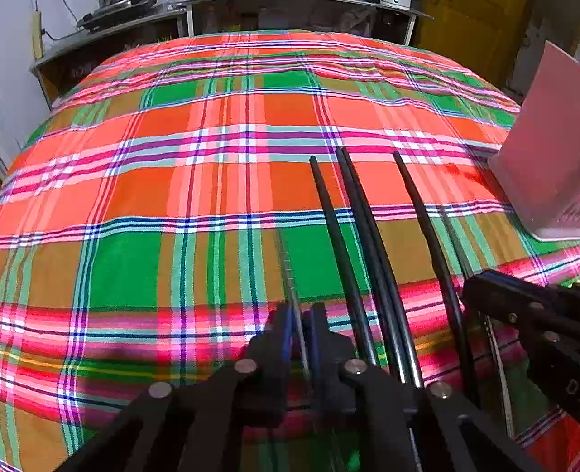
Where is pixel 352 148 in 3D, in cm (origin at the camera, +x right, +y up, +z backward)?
(4.5, 6.4, -19.5)

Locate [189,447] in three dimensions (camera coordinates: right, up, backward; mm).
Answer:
(-23, -47, -46)

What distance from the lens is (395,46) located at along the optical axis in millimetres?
435

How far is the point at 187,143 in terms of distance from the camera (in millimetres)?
186

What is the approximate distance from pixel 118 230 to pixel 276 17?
1.481 meters

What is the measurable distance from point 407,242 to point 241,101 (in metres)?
0.175

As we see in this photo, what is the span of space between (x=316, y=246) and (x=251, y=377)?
85 mm

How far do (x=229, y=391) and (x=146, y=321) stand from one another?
7.2 centimetres

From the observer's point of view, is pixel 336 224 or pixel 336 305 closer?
pixel 336 305

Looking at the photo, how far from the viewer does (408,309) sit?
12.8 cm

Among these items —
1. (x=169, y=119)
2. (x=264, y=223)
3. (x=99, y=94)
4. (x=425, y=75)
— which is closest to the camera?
(x=264, y=223)

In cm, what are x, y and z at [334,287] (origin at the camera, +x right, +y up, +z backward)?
(2.2, -2.5, -13.5)

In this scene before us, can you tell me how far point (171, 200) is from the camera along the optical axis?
0.512 ft

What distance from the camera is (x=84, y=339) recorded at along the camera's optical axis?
106mm

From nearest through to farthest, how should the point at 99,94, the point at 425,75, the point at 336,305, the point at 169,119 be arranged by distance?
the point at 336,305, the point at 169,119, the point at 99,94, the point at 425,75

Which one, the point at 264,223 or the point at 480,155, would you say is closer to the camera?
the point at 264,223

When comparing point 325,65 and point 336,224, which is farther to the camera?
point 325,65

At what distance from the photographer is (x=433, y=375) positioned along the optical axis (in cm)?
10.9

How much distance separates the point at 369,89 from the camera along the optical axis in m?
0.254

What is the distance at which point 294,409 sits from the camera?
10.1 cm

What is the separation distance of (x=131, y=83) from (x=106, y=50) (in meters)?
1.067

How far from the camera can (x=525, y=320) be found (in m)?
0.087
